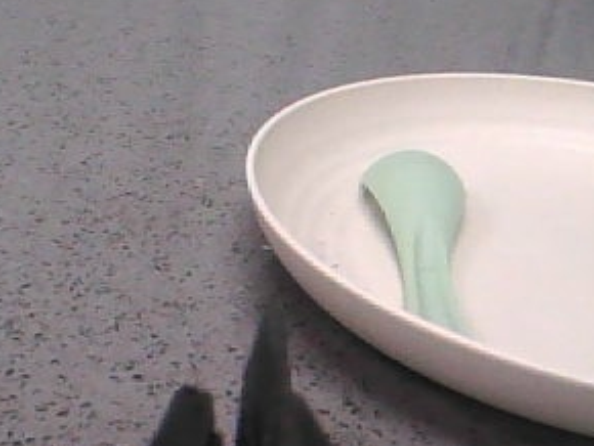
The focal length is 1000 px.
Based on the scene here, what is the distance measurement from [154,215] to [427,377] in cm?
12.0

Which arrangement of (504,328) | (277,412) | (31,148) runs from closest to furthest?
(277,412)
(504,328)
(31,148)

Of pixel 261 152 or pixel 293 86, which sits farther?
pixel 293 86

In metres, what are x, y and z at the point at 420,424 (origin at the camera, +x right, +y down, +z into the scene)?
(0.030, 0.050, 0.249)

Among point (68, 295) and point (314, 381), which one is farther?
point (68, 295)

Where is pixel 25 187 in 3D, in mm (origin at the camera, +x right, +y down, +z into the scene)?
(-96, -13, 352)

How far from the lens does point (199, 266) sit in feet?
1.023

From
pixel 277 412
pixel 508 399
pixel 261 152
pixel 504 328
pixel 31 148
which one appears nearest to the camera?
pixel 277 412

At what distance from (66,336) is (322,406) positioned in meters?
0.073

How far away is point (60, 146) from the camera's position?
39.0cm

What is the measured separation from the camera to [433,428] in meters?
0.248

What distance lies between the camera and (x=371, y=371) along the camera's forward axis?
268 millimetres

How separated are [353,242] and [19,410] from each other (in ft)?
0.416

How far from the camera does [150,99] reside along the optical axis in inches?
17.64

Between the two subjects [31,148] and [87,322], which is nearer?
[87,322]

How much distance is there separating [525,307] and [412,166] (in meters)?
0.072

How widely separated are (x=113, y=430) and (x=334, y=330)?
75mm

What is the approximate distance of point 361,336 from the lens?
26.3 centimetres

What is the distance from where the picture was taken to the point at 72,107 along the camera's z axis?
42.8 cm

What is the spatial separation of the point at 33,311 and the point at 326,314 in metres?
0.083

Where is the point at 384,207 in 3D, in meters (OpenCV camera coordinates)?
(0.028, -0.005, 0.330)

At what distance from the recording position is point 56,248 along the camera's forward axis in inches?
12.36

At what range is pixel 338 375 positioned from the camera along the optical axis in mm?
264
